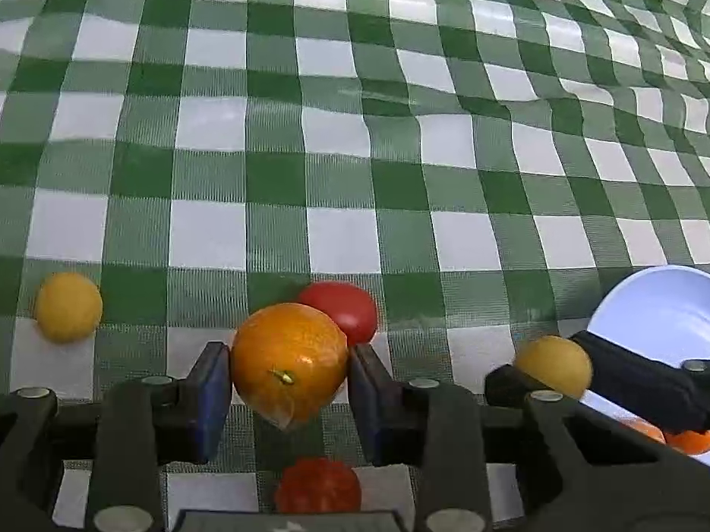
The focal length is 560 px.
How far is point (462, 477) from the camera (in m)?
0.068
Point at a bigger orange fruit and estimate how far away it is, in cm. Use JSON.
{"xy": [288, 352], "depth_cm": 13.4}
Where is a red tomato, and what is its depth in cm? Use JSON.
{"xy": [351, 308], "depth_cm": 22.0}
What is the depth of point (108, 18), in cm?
29.8
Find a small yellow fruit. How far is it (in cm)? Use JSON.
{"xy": [69, 304], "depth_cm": 19.5}
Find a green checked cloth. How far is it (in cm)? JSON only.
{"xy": [469, 17], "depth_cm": 35.5}
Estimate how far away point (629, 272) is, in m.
0.276
